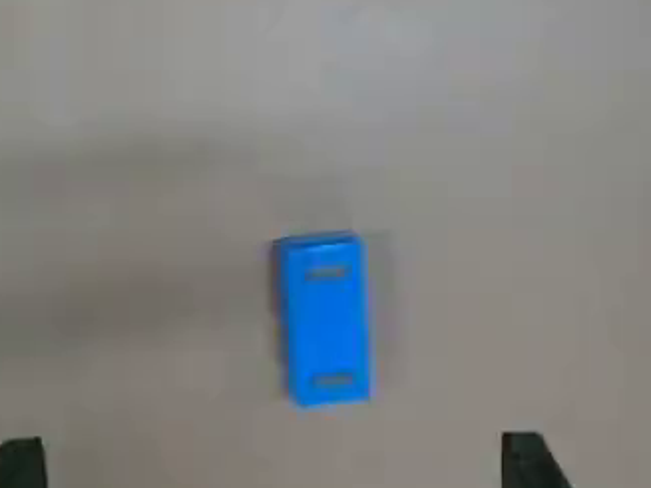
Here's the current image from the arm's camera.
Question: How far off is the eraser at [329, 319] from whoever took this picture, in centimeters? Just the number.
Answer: 51

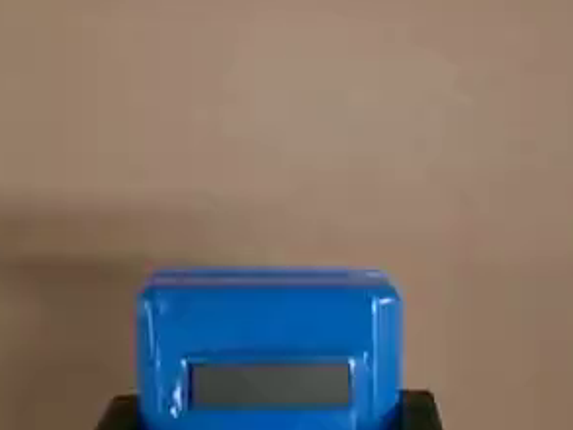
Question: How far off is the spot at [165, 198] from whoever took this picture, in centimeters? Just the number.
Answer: 31

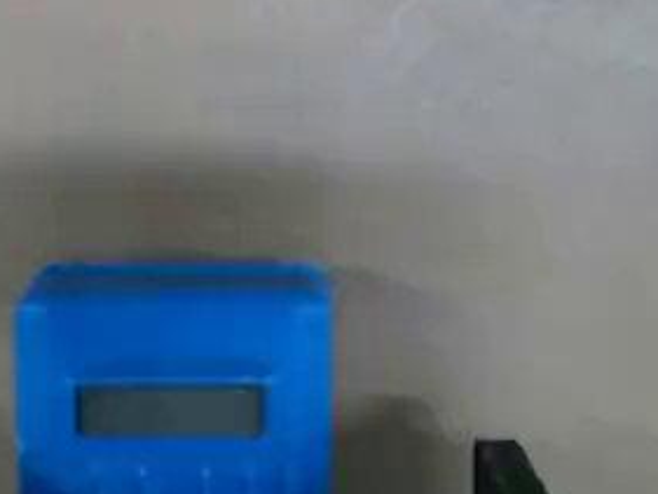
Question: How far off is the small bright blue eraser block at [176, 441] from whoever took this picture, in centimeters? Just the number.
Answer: 15

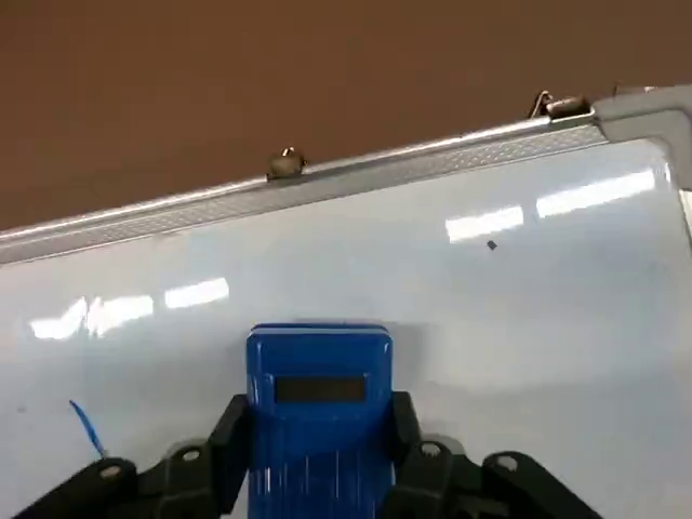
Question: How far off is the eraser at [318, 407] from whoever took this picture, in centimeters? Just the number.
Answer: 14

